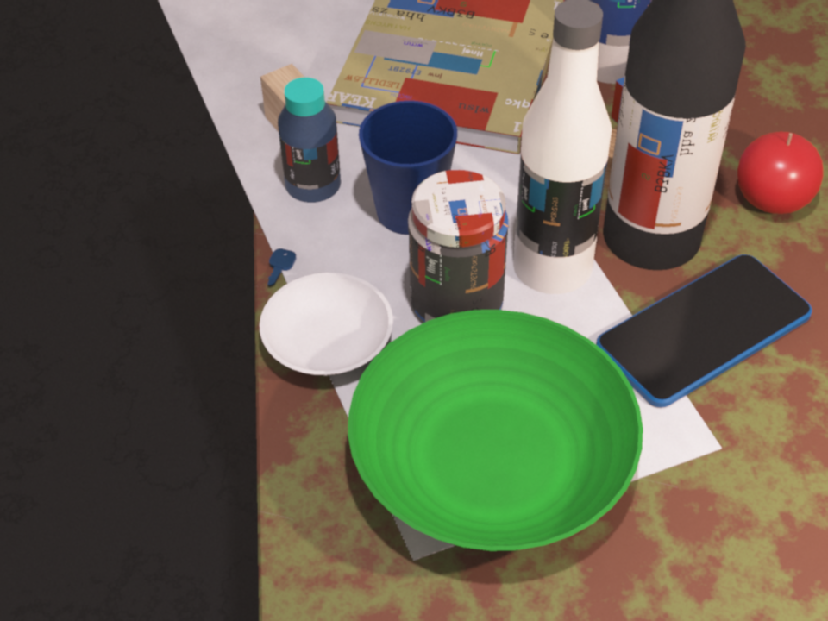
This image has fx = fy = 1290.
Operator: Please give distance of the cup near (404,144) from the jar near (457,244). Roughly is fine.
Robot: approximately 166 mm
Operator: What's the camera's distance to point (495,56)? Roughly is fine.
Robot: approximately 1111 mm
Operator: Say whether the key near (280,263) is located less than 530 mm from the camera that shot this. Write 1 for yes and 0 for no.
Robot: 0
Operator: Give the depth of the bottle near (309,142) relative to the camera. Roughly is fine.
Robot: approximately 978 mm
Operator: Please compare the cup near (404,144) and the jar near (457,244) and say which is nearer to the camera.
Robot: the jar
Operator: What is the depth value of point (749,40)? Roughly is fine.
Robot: approximately 1156 mm
